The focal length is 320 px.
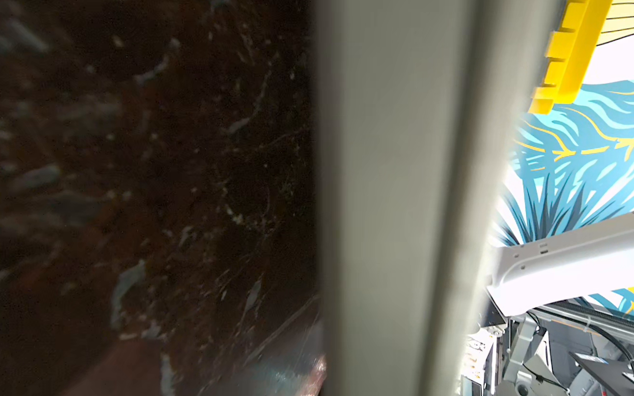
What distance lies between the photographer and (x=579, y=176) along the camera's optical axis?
0.525 m

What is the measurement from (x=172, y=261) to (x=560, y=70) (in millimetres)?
422

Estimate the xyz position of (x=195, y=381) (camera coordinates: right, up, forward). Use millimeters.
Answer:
(-43, -64, 125)

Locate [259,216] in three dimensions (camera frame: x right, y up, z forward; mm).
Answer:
(-22, -7, 137)

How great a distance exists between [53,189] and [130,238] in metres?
0.021

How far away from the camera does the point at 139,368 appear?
101 millimetres

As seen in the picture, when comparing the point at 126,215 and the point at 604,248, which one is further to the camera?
the point at 604,248

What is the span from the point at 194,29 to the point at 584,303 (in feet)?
2.841

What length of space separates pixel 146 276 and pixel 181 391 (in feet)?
0.160

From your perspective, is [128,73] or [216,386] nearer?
[128,73]

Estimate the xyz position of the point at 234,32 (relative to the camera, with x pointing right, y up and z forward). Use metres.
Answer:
(-0.024, 0.047, 0.104)

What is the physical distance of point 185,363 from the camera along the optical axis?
118mm

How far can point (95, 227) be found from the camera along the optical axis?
8.1cm

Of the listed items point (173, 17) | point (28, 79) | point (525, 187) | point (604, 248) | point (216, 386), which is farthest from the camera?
point (525, 187)

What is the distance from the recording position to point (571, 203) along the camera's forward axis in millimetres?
554

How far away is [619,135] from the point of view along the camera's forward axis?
468 mm

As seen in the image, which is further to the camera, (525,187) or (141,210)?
(525,187)

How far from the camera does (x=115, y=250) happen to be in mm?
86

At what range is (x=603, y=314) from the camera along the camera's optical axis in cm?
60.9

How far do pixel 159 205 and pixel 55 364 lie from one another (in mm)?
39

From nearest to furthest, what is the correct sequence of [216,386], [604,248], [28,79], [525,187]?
[28,79]
[216,386]
[604,248]
[525,187]

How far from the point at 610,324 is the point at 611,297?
60mm

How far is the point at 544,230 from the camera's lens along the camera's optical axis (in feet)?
1.974
